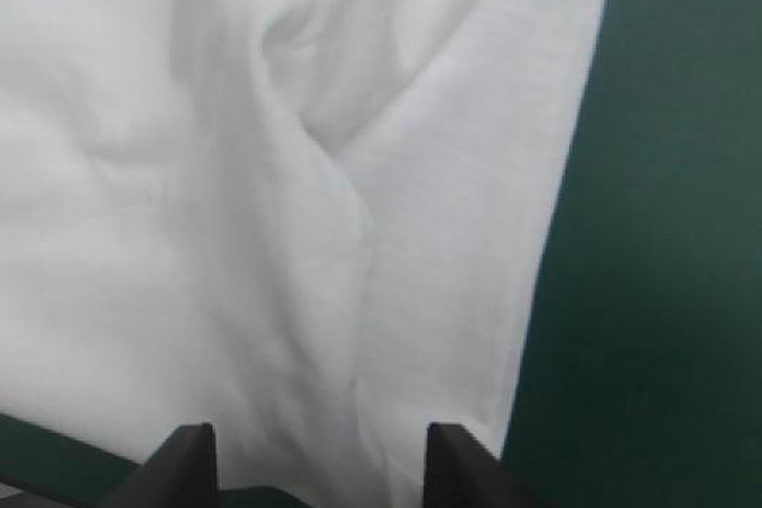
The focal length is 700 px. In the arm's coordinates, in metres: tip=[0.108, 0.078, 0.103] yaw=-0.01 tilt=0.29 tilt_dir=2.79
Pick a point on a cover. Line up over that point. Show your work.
Cover: at (436, 282)
Going straight down, the gripper lands at: (347, 413)
Gap right in the picture ≈ 0.016 m
Gap up in the picture ≈ 0.029 m
Picture right, in the arm's axes = (cos(yaw), sin(yaw)) = (cos(-0.01), sin(-0.01)) = (1.000, -0.010)
Picture up, in the arm's axes = (-sin(yaw), cos(yaw)) = (0.010, 1.000)
Move = gap right × picture right + gap up × picture up = 0.016 × (1.000, -0.010) + 0.029 × (0.010, 1.000) = (0.016, 0.029) m
New position = tip + move = (0.108, 0.078) + (0.016, 0.029) = (0.124, 0.107) m
Distance to move = √(0.016² + 0.029²) = 0.033 m
Lined up already (within 0.02 m)? 0.033 ≥ 0.02, so no
